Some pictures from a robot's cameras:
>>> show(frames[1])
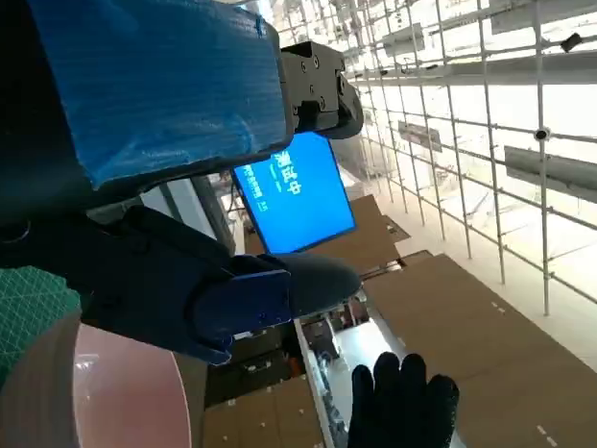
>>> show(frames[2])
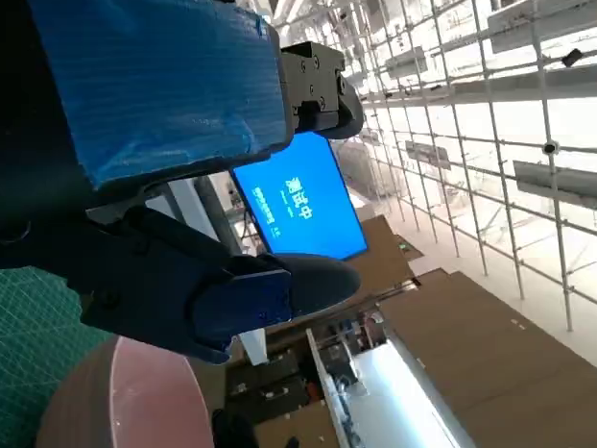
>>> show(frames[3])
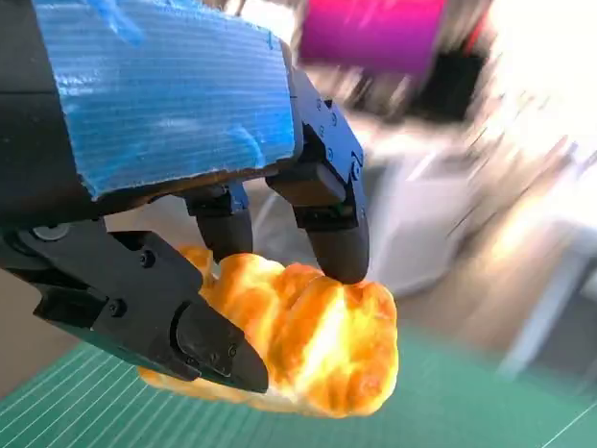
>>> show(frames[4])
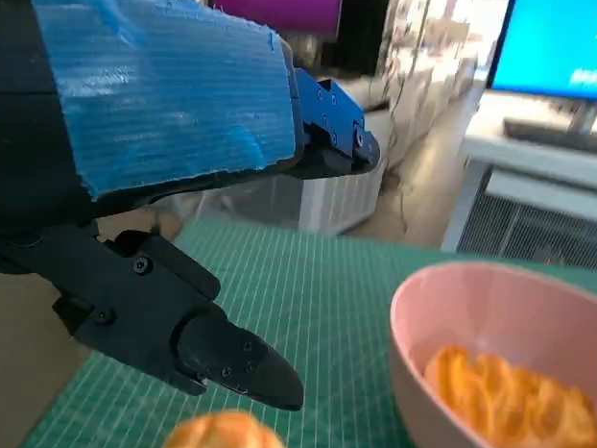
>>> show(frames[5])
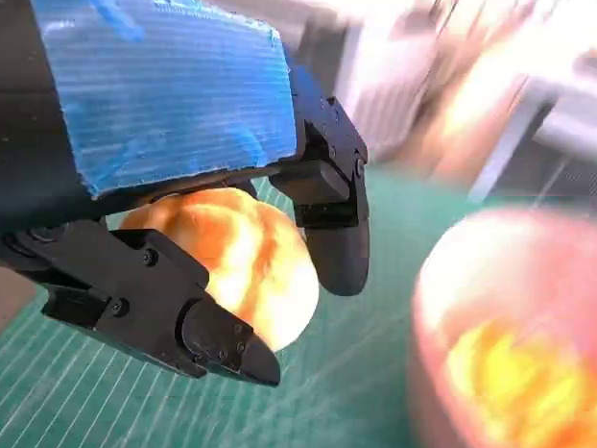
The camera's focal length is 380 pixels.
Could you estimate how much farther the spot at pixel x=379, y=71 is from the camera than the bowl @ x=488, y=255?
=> 1.13 m.
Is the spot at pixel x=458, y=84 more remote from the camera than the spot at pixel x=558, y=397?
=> Yes.
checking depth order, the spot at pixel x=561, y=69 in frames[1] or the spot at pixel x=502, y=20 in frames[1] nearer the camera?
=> The spot at pixel x=561, y=69 in frames[1].
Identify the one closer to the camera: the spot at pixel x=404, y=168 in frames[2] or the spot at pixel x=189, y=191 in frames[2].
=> The spot at pixel x=189, y=191 in frames[2].
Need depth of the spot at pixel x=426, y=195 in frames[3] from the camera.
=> 1.42 m.
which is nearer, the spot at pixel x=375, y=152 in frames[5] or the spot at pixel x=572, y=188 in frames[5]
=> The spot at pixel x=572, y=188 in frames[5].
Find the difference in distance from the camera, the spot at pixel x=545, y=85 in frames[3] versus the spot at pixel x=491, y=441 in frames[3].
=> 2.43 m.
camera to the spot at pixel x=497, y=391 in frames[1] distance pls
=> 2.04 m.
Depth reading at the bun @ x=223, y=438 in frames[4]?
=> 0.20 m.
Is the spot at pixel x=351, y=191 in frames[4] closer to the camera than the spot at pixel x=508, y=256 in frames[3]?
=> Yes.
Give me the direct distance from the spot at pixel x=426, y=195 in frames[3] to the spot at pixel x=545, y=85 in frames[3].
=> 2.02 m.
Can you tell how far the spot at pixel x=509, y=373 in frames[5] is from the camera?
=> 0.19 m.
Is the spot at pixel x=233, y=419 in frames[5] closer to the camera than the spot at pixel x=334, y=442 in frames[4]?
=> Yes.
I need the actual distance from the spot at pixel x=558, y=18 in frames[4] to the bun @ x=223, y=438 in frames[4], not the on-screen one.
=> 1.21 m.
